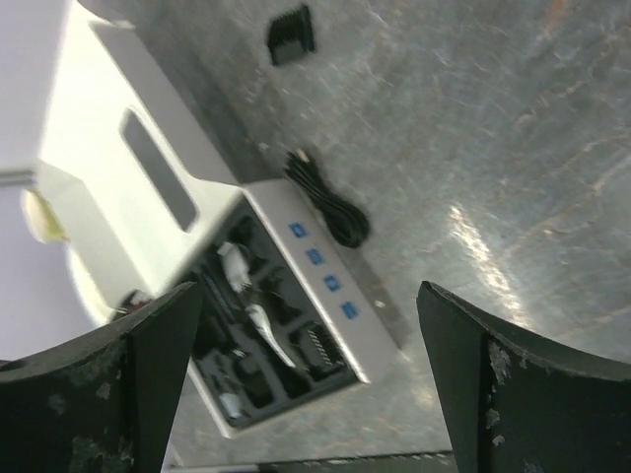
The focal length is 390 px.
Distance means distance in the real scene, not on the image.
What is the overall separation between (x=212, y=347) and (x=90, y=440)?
42.7 centimetres

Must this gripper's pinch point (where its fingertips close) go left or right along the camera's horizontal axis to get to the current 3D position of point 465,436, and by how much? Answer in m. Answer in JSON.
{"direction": "right", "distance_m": 0.044}

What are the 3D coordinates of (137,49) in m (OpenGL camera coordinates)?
(-0.169, 0.179, -0.365)

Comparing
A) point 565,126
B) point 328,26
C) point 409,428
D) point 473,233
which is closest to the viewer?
point 565,126

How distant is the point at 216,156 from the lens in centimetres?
35.9

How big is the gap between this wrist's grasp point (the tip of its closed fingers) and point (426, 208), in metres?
0.196

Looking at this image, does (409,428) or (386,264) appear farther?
(409,428)

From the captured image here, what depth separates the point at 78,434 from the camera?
72mm

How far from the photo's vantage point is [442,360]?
12.3 cm

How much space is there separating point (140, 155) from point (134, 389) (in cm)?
40.6

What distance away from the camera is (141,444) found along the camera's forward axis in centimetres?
9.8

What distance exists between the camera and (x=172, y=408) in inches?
4.71

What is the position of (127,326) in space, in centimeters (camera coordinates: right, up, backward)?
(-4.8, -2.3, -9.9)

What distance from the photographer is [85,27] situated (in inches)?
14.62

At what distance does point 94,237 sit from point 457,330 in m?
0.536

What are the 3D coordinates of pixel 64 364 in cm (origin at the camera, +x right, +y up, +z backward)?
(-4.9, -2.5, -7.5)

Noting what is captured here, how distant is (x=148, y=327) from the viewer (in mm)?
102

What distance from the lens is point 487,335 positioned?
9.2cm

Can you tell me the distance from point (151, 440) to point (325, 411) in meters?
0.384

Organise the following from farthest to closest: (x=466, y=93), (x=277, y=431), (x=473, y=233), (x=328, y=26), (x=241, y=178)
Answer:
(x=277, y=431) > (x=241, y=178) > (x=328, y=26) > (x=473, y=233) > (x=466, y=93)

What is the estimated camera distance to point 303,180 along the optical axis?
0.363 metres

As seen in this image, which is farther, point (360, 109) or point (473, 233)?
point (360, 109)

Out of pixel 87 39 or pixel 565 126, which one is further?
pixel 87 39

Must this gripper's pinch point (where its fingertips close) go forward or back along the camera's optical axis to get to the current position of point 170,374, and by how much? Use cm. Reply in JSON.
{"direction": "back", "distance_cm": 3.1}

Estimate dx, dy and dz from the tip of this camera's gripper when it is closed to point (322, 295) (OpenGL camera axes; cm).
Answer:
(1.0, -3.0, -19.1)

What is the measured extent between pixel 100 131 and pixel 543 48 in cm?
47.9

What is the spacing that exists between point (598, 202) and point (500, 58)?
114 mm
